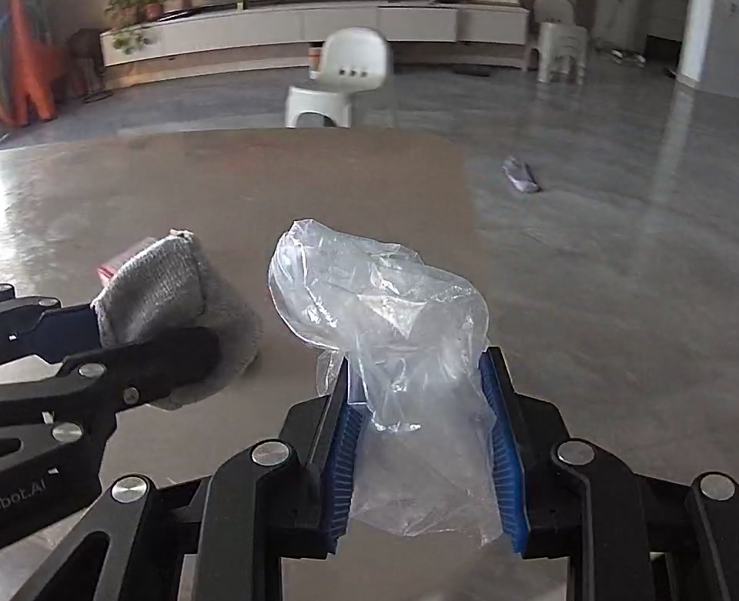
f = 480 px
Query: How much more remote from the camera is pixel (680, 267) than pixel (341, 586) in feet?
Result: Approximately 2.8 feet.
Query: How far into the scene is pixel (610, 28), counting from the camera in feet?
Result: Approximately 11.6 feet.
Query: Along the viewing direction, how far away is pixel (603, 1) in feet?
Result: Approximately 11.4 feet.
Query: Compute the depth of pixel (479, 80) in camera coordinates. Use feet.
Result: Approximately 8.1 feet.
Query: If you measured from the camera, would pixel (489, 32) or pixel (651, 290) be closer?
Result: Pixel (651, 290).
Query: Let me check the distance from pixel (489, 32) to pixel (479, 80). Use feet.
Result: Approximately 1.0 feet.
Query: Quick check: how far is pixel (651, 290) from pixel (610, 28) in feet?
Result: Approximately 12.8 feet.
